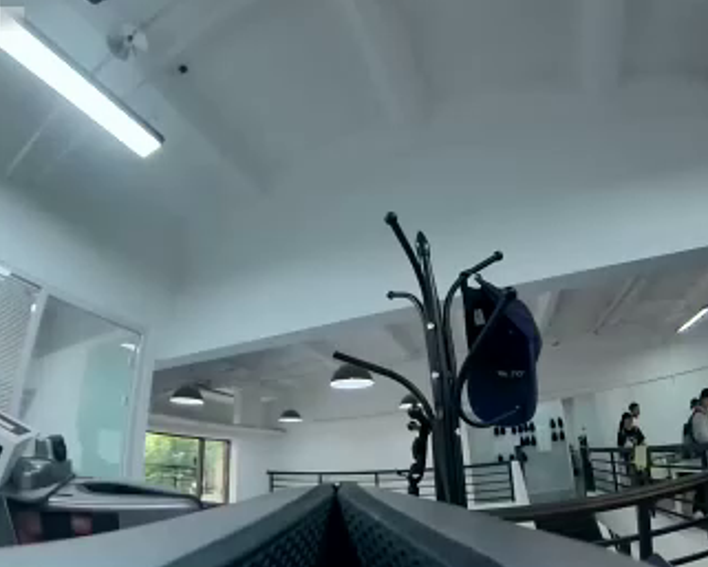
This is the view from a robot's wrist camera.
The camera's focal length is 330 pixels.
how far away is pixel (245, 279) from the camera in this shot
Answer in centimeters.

~256.4cm

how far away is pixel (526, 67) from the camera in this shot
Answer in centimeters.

~201.9cm

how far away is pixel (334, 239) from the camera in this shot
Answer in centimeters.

~237.7cm

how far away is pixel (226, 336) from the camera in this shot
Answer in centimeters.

~239.1cm

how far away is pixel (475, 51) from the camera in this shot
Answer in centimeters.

~199.8cm

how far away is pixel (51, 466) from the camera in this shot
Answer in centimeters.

~20.4cm

